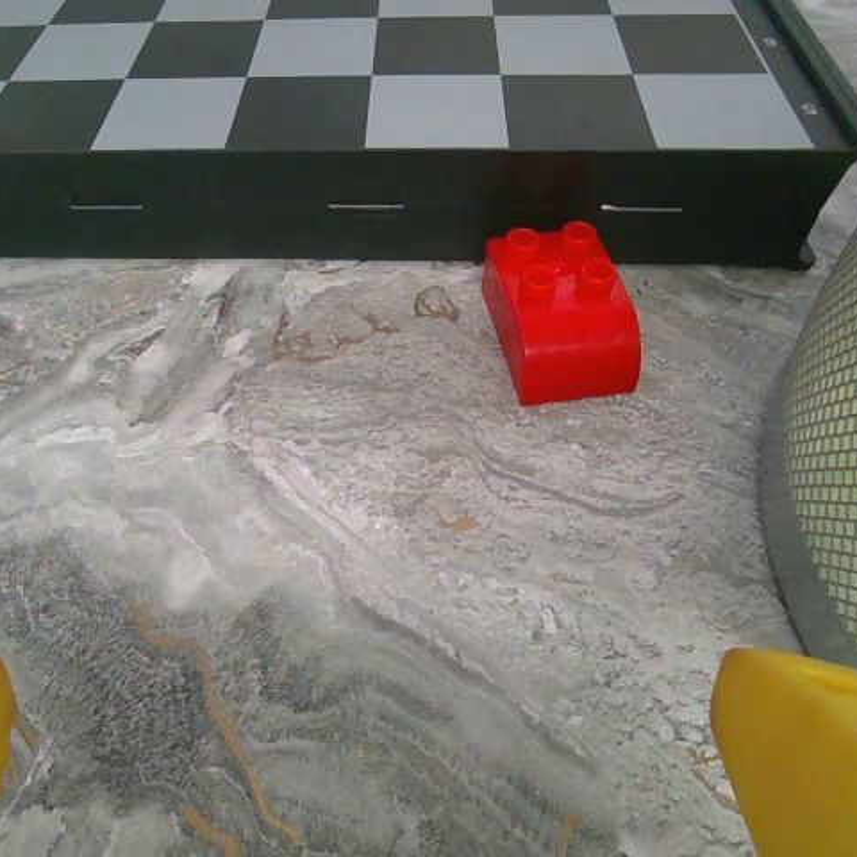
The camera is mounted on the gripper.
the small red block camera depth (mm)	188
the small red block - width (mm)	36
